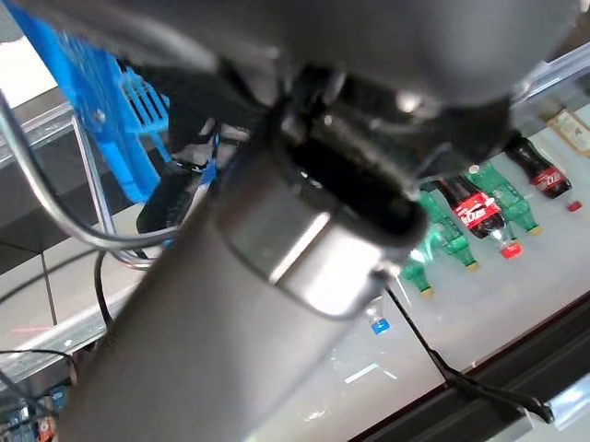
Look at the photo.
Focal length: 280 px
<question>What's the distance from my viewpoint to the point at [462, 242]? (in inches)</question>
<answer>25.0 in</answer>
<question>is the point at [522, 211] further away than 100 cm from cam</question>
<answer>No</answer>
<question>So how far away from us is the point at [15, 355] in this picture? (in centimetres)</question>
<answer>47.6 cm</answer>
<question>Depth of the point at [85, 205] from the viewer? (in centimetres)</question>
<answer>68.8 cm</answer>
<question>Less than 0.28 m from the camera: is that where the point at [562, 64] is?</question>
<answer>No</answer>
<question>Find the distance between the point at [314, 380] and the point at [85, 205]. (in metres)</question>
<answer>0.710 m</answer>
